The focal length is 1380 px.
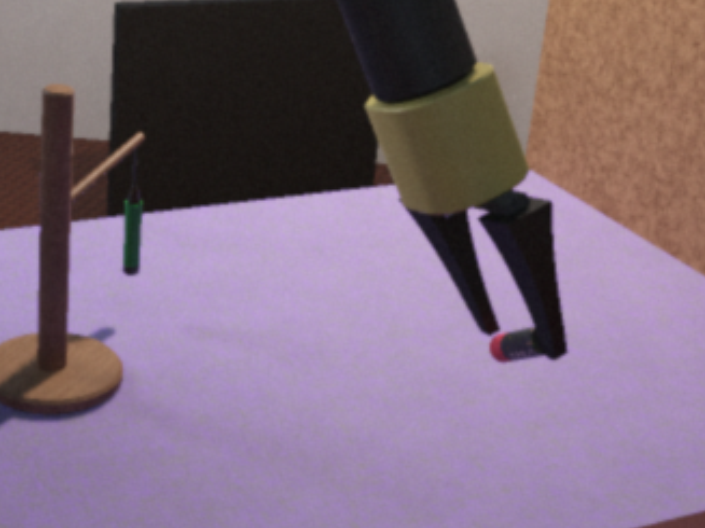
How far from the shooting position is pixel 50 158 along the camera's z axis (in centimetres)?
108.2

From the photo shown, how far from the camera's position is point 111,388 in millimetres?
1156

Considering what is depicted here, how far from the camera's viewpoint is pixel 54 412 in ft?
3.70

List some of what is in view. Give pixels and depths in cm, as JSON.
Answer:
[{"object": "battery", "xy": [516, 345], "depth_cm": 66.5}]

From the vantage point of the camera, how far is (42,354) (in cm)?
115.9

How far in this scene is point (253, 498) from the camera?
3.469 ft

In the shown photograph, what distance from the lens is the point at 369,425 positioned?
117.0cm

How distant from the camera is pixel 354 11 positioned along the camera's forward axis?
0.60 m
